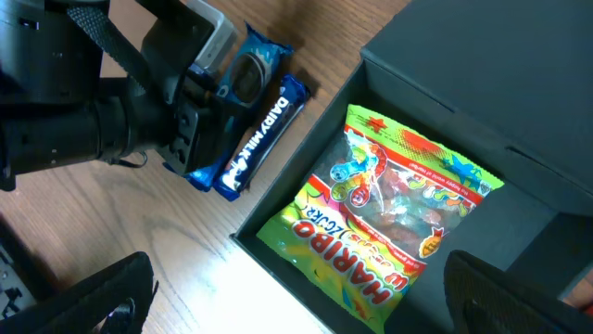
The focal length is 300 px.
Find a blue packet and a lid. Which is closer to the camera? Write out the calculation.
Blue packet: pixel (232, 182), depth ≈ 31.4 cm
Lid: pixel (495, 56), depth ≈ 22.3 cm
Comparison: 22.3 < 31.4
Answer: lid
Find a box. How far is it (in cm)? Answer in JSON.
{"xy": [451, 74], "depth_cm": 21.6}
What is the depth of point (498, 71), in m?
0.216
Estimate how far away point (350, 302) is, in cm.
27.2
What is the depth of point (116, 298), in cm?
8.0
